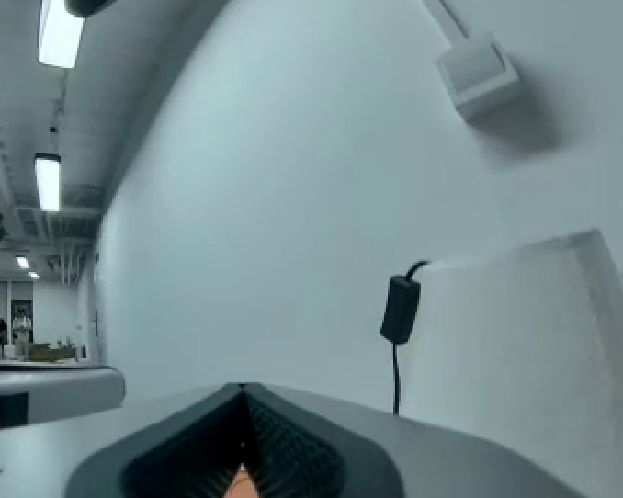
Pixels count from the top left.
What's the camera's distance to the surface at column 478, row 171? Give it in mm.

339 mm

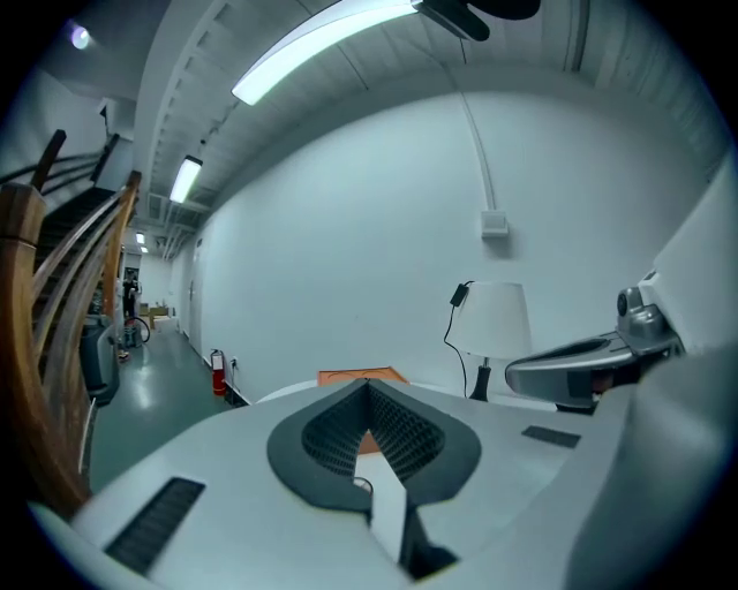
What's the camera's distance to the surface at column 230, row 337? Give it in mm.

1380 mm

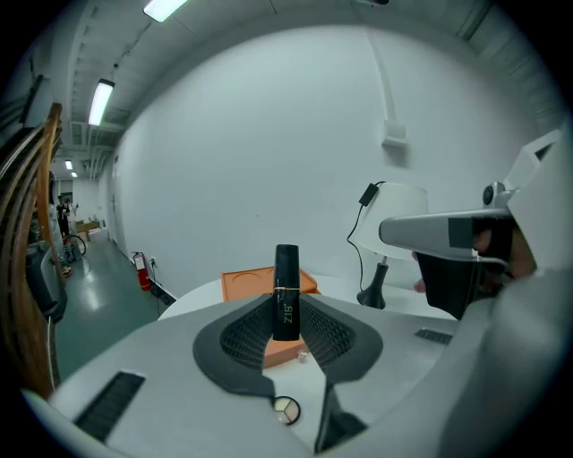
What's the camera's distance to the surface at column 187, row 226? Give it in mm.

757 mm

